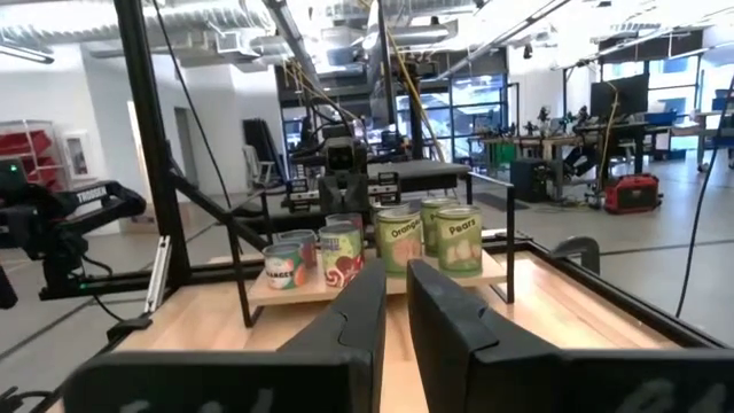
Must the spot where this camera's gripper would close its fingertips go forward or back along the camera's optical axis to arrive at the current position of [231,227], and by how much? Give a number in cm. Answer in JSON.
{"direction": "forward", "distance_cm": 42.4}

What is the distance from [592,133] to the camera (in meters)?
4.615

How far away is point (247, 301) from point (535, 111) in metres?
6.142

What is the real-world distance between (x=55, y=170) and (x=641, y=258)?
683.0cm

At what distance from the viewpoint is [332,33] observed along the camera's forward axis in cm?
528.6

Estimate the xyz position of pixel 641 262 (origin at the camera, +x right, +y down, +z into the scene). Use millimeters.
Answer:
(2141, 404, 2838)

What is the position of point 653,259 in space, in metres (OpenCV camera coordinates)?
(2.233, 0.387, 2.842)

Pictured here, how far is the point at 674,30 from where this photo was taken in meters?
5.192

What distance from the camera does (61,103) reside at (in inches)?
196.41

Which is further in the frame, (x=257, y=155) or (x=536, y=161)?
(x=257, y=155)

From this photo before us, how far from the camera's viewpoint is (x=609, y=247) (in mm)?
3178

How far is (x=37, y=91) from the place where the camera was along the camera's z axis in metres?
4.916

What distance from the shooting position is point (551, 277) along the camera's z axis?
64.2 centimetres

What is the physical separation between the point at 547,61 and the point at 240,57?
15.336ft

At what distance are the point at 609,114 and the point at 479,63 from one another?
79.81 inches

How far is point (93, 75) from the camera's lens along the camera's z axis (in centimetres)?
511.1

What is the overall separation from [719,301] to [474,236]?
257.2cm

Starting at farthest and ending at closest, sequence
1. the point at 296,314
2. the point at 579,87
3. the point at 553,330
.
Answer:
the point at 579,87 → the point at 296,314 → the point at 553,330

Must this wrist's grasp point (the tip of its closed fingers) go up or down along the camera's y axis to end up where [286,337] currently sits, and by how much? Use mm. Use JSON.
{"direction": "down", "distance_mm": 163}

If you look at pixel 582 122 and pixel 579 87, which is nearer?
pixel 582 122

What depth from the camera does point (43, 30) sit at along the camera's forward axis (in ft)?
14.682

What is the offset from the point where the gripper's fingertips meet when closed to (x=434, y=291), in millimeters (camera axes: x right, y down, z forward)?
(5, 0, -27)

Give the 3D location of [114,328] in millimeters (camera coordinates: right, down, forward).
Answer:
(-395, 189, 585)

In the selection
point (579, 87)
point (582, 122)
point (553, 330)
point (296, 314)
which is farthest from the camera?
point (579, 87)

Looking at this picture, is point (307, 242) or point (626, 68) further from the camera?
point (626, 68)

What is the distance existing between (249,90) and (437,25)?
3.033m

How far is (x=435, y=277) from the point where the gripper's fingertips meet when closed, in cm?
1.9
